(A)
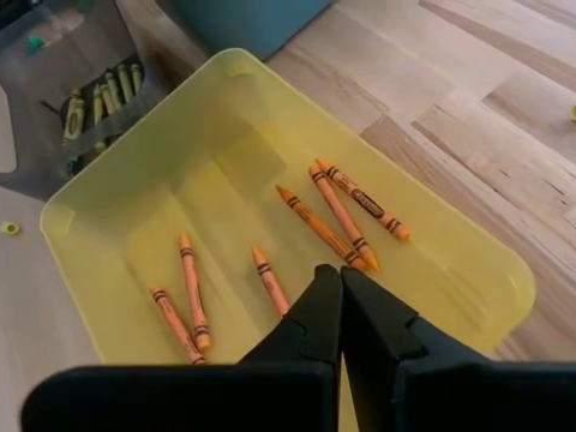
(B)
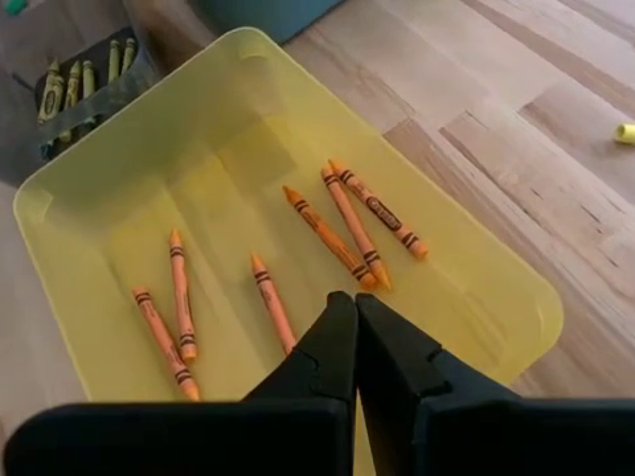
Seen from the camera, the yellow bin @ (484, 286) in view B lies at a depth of 23.6 centimetres.
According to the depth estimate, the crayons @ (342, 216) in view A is 26.2 centimetres from the camera.
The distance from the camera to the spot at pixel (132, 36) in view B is 40.1 centimetres.
